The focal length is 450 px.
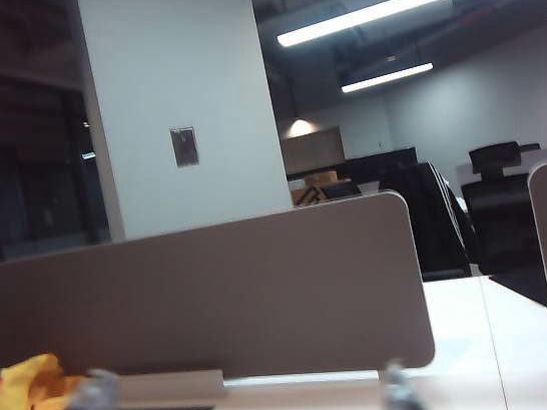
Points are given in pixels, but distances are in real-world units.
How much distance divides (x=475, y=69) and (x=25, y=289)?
5.68 metres

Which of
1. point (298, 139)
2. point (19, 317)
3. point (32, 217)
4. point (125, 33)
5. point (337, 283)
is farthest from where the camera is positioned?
point (298, 139)

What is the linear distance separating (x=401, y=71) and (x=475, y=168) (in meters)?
3.54

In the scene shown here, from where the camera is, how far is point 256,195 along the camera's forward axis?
2.81 metres

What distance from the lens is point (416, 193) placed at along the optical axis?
2789 millimetres

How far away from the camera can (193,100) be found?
267.9 centimetres

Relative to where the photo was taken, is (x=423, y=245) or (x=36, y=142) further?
(x=36, y=142)

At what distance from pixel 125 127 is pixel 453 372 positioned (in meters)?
2.17

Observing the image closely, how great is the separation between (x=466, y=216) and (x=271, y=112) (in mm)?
1439

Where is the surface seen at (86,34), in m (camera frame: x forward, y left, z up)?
(2.466, 0.991, 0.906)

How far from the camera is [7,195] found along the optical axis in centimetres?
400.4

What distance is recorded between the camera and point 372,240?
812mm

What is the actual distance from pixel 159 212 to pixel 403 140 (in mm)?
4374

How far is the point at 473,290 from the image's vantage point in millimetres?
1300

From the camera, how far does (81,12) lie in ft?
8.08

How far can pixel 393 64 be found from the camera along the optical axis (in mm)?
6205

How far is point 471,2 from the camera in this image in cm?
545.1

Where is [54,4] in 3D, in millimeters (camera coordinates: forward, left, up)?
(3635, 1712, 1571)

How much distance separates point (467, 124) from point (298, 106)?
224.0 centimetres

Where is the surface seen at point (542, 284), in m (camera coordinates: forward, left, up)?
(1.204, -0.723, -0.213)

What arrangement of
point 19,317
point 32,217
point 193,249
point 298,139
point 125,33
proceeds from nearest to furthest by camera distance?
point 193,249
point 19,317
point 125,33
point 32,217
point 298,139

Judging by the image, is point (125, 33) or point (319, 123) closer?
point (125, 33)

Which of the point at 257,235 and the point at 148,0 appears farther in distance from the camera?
the point at 148,0
